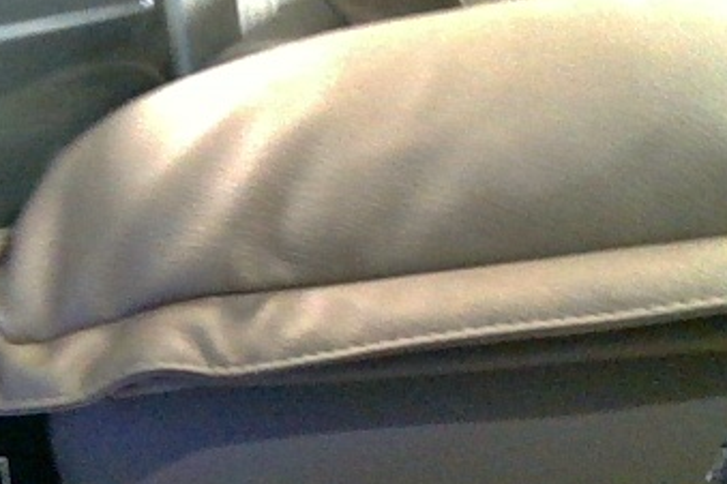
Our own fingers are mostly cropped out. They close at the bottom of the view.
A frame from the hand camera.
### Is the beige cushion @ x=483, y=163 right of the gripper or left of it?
right

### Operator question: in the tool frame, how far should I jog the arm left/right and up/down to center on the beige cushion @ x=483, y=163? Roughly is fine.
right 0.06 m and down 0.04 m

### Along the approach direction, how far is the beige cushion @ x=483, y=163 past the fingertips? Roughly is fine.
0.19 m

